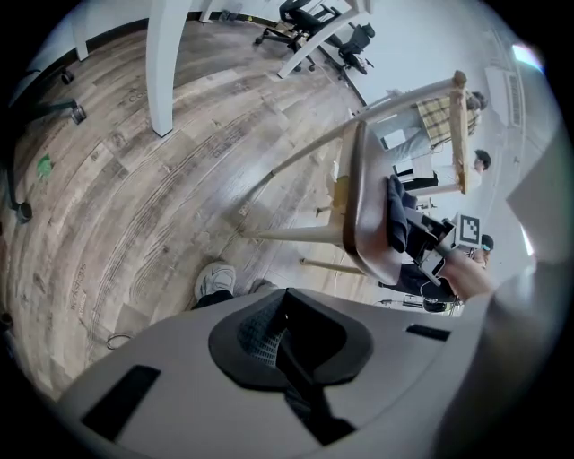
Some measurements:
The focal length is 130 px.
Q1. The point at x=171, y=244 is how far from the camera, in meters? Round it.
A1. 0.34 meters.

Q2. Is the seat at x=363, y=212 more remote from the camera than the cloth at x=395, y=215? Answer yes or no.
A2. No.

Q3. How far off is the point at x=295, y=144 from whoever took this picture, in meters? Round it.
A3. 0.68 meters.

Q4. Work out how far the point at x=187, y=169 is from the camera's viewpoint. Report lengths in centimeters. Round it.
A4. 37 centimeters.

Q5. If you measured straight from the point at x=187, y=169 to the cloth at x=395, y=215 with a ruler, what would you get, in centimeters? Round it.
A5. 58 centimeters.

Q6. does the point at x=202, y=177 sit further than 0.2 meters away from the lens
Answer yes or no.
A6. Yes.

